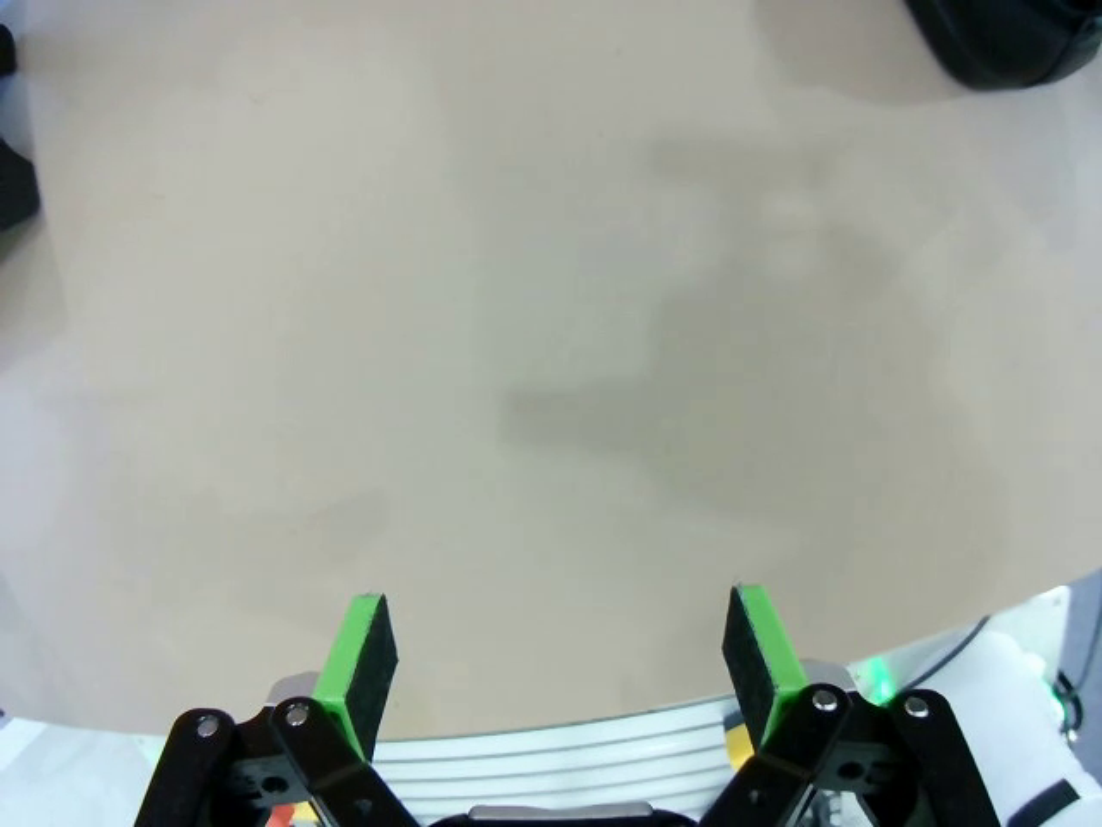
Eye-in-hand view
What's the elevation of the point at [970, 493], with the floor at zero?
0.0 centimetres.
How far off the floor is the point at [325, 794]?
22.6 centimetres.
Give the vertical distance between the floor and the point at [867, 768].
20.8 centimetres.
